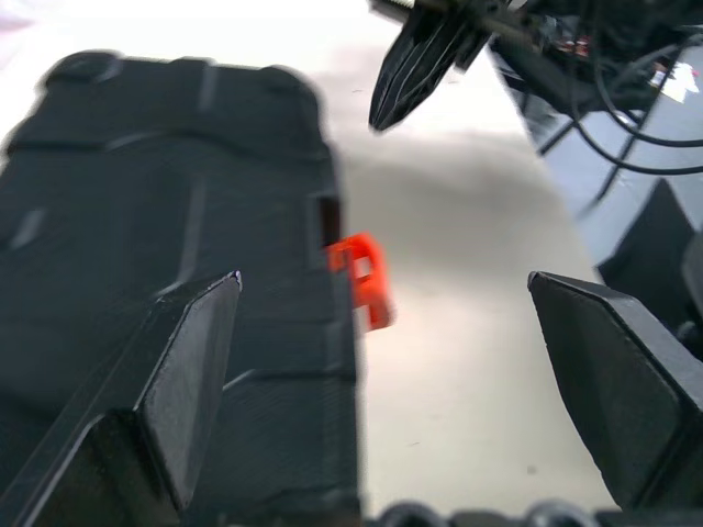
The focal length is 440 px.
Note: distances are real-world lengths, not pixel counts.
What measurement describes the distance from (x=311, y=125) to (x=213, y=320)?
16.5cm

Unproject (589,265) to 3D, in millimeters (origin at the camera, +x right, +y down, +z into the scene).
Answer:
(144, 0, 261)

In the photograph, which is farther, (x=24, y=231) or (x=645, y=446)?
(x=24, y=231)

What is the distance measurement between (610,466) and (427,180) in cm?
21.5

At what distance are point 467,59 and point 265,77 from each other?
116 mm

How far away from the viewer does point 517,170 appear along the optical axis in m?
0.30

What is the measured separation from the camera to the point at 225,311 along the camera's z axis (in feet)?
0.30

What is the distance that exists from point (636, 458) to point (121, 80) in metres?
0.26

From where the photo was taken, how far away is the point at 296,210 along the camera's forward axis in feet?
0.61

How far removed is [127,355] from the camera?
0.06 metres

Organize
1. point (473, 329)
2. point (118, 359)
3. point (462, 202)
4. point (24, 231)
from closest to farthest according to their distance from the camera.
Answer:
point (118, 359), point (24, 231), point (473, 329), point (462, 202)

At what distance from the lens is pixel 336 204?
0.19 meters

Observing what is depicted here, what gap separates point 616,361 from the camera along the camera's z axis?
71 mm

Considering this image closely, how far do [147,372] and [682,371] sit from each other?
0.08 meters

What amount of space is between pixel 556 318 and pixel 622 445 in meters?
0.03

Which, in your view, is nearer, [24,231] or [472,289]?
[24,231]

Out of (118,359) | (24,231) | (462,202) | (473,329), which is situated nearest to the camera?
(118,359)

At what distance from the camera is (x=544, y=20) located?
23.5cm

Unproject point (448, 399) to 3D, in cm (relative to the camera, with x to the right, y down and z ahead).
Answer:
(4.1, 5.7, 18.4)

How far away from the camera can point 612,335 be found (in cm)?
7.2

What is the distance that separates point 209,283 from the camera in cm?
8.6

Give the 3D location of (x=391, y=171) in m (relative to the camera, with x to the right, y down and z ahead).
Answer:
(0.025, -0.056, 0.265)

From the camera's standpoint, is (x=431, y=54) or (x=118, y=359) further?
(x=431, y=54)
